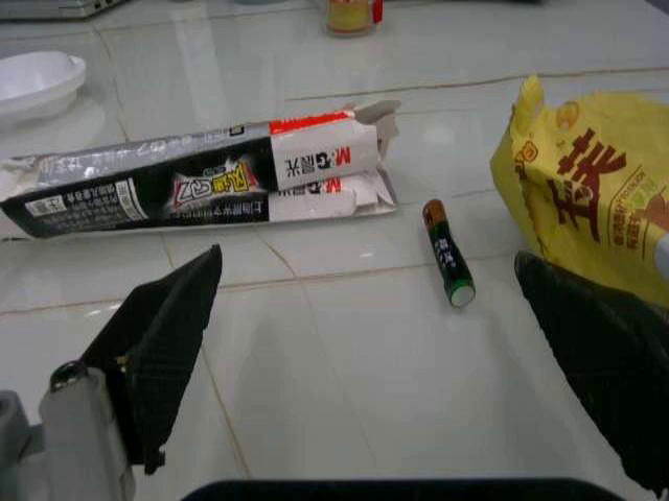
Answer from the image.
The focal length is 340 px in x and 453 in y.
Prompt: The yellow wrapper at (585,209) is how far from the camera (mm)?
Response: 112 millimetres

Prompt: Not the pixel distance, the real one: how far is the carton at (200,184) from the yellow wrapper at (585,209) (mm)?
Response: 151 millimetres

Prompt: Point (70,91) is how far from the small battery at (447,265) (mm)?
Response: 310 millimetres

Prompt: distance camera the small battery at (447,265)
[mm]
Response: 131 millimetres

Prompt: Is point (418,396) less than 57 millimetres out from the lens?
Response: no

